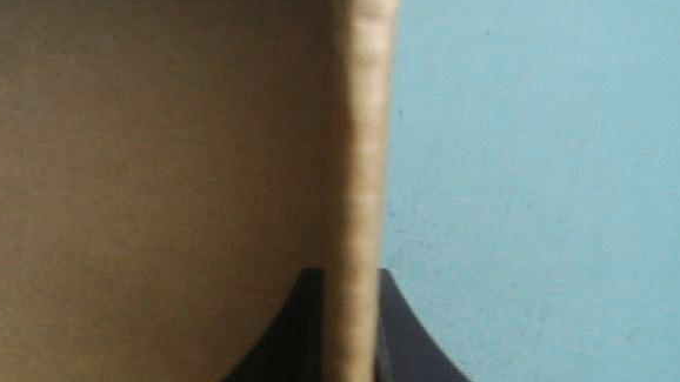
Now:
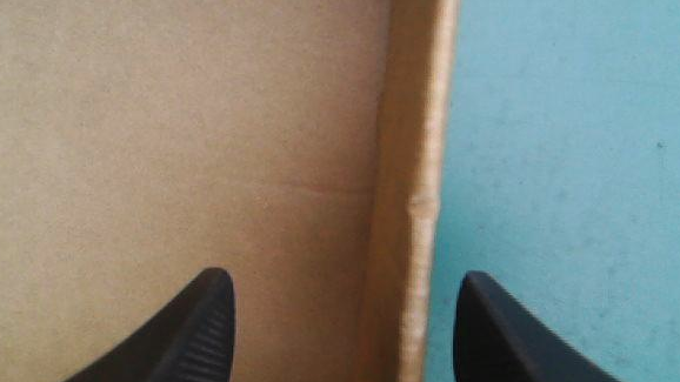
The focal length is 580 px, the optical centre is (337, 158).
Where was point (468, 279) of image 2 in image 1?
on the gripper
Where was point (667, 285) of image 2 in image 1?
[427, 174]
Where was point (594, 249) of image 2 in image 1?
[392, 159]
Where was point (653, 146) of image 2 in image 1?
[414, 110]
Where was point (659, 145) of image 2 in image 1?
[416, 109]
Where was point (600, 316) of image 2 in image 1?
[398, 191]
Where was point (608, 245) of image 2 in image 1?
[399, 156]
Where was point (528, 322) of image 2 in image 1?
on the gripper
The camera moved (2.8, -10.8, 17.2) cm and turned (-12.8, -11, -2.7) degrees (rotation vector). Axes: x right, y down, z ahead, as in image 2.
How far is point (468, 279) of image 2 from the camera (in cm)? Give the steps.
In image 1: it moves with the camera, so can't triangulate
Estimated depth ≈ 11.4 cm
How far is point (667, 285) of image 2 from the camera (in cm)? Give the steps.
In image 1: (427, 174)
Lens distortion: small
Corrected for the turn = (427, 174) rotated by (12.8, 11, 2.7) degrees = (552, 47)
Disparity in y = 47 - 285 = -238 px
Pixels from centre = 47 - 158 = -111 px
Depth = (focal length · move down - pixels from centre · move ahead) / disparity = (580 · (-10.8) - (-111) · 17.2) / (-238) = (-6264 - (-1909.2)) / (-238) = -4354.8 / (-238) = 18.3 cm
